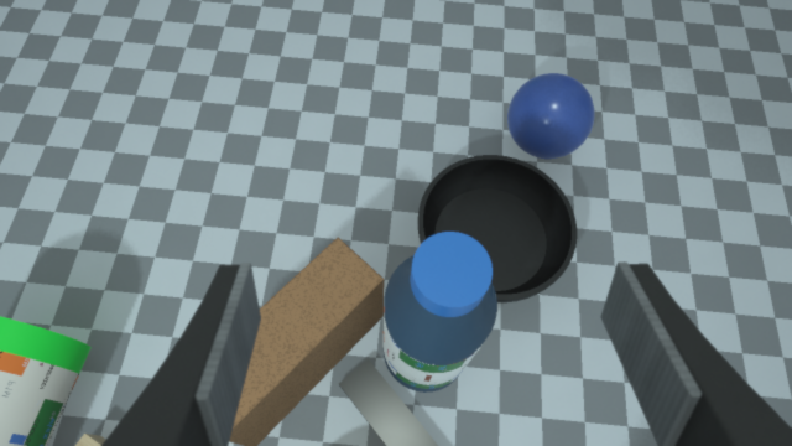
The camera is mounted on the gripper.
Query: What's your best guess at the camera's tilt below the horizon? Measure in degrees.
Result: 65
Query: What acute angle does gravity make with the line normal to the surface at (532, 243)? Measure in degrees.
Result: 0
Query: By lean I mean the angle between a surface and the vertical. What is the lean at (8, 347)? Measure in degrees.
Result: 61
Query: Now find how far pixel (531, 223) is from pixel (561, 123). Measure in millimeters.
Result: 67
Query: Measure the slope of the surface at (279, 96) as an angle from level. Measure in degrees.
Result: 0
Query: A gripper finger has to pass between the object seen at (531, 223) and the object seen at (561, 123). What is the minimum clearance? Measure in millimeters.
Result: 14
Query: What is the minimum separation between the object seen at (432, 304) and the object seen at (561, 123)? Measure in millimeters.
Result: 120
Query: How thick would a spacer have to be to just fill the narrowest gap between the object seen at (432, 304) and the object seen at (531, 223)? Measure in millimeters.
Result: 9
